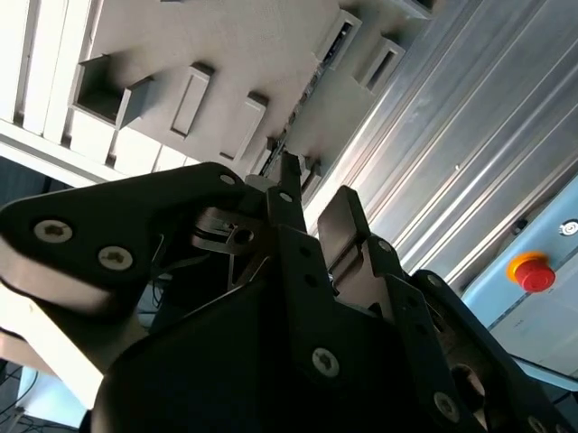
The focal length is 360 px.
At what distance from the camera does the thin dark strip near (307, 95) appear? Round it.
Somewhere near 28 centimeters.
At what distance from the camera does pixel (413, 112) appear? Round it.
Somewhere near 29 centimeters.
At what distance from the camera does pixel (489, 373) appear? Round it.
Somewhere near 9 centimeters.
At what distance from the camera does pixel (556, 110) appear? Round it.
Somewhere near 29 centimeters.
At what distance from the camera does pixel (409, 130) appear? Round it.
Somewhere near 30 centimeters.
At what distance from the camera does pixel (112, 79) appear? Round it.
Somewhere near 28 centimeters.
